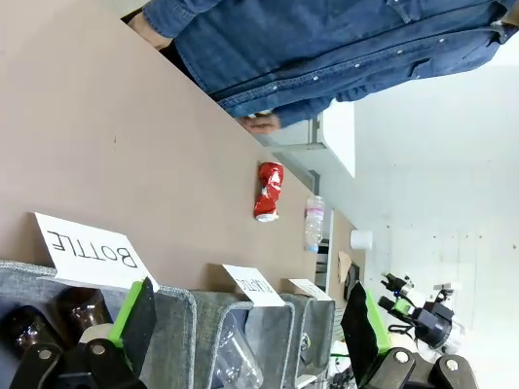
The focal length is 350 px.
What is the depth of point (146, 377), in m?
0.448
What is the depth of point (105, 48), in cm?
43.3
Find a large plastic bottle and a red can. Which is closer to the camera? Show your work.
Large plastic bottle: at (315, 213), depth ≈ 104.1 cm
Red can: at (271, 171), depth ≈ 77.9 cm
Compare the depths: 77.9 < 104.1
Closer to the camera: red can
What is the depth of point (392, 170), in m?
3.729
